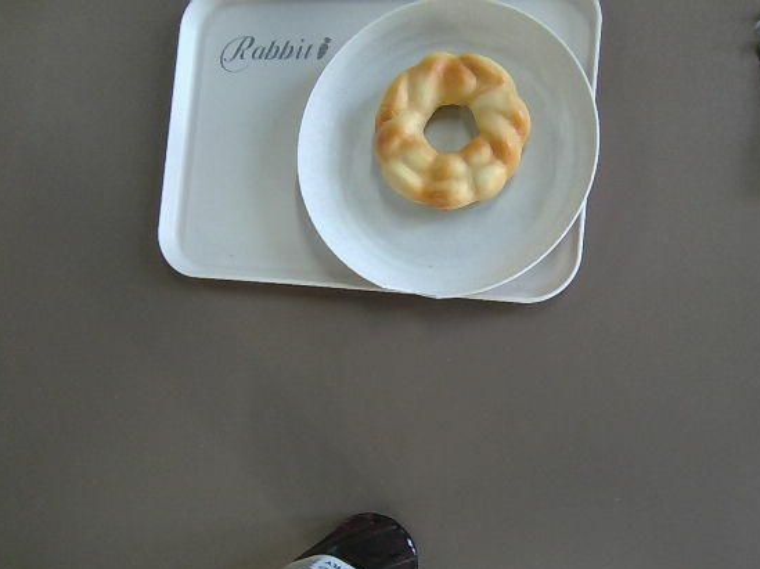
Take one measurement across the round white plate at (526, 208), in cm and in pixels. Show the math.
Real size ≈ 20.0 cm
Edges: (298, 148), (598, 148)
Size in the image = 598 − 298 = 300 px
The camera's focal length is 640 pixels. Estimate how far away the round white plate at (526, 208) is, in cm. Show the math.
Depth = focal length × real size ÷ size in the image = 640 × 20.0 ÷ 300 = 42.7 cm
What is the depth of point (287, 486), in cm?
45.9
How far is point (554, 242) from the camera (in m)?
0.40
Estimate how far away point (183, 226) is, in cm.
48.4
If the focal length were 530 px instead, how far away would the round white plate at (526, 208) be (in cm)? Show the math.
Depth = focal length × real size ÷ size in the image = 530 × 20.0 ÷ 300 = 35.3 cm
